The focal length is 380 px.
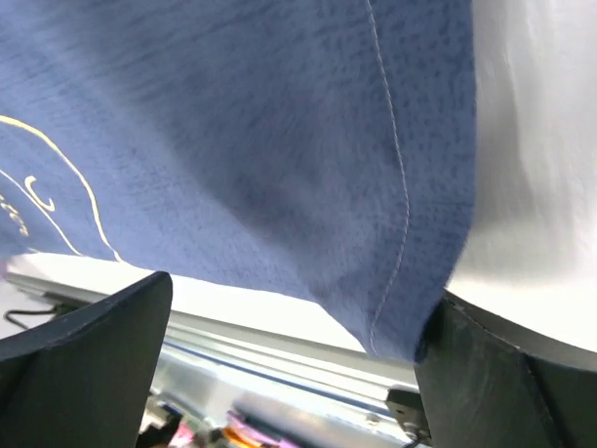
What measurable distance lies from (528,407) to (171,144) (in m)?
0.143

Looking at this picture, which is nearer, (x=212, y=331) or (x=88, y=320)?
(x=88, y=320)

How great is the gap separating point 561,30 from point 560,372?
67mm

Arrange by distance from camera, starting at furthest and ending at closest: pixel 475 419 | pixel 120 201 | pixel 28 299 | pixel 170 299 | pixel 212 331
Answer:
pixel 28 299 > pixel 212 331 > pixel 120 201 > pixel 170 299 > pixel 475 419

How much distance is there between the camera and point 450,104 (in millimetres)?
89

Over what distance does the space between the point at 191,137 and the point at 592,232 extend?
0.135m

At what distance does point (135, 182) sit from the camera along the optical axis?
0.628ft

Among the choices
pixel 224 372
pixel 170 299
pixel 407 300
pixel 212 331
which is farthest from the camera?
pixel 224 372

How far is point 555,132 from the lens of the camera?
0.305ft

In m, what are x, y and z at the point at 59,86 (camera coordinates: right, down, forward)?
(-0.105, -0.060, 0.164)

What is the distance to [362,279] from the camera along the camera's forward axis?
0.135 metres

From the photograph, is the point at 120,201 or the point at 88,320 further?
the point at 120,201

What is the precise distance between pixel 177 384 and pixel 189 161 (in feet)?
2.092

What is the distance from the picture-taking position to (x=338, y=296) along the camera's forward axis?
0.149m

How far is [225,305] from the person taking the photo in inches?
11.26

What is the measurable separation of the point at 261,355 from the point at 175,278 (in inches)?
4.23

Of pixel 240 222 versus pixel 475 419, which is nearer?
pixel 475 419

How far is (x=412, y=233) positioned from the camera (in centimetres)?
11.4

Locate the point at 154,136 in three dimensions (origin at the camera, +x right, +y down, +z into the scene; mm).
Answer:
(-59, -36, 156)

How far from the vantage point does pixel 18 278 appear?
25.76 inches

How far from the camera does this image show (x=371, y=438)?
365mm

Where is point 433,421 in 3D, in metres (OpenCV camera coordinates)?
(0.041, 0.060, 0.116)

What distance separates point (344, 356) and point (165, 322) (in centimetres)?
15.8
